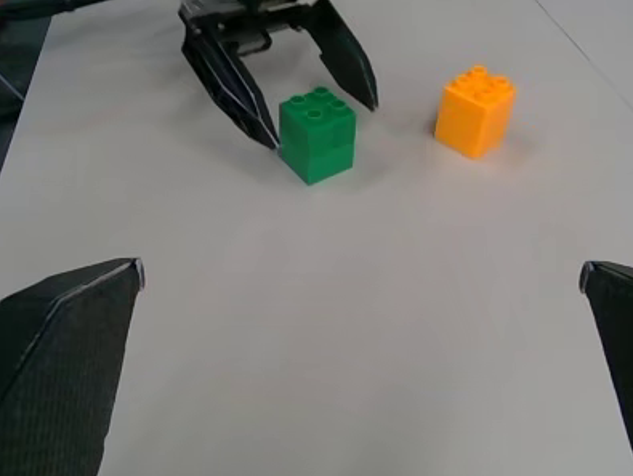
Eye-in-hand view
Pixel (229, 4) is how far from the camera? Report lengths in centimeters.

I'd say 33.0 centimeters.

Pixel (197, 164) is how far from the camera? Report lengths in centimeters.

I'd say 34.2 centimeters.

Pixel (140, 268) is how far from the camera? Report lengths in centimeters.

I'd say 10.1 centimeters.

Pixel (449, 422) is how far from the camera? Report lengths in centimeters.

I'd say 23.8 centimeters.

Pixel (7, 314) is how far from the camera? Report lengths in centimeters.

I'd say 7.2 centimeters.

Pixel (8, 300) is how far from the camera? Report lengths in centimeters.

I'd say 7.5 centimeters.

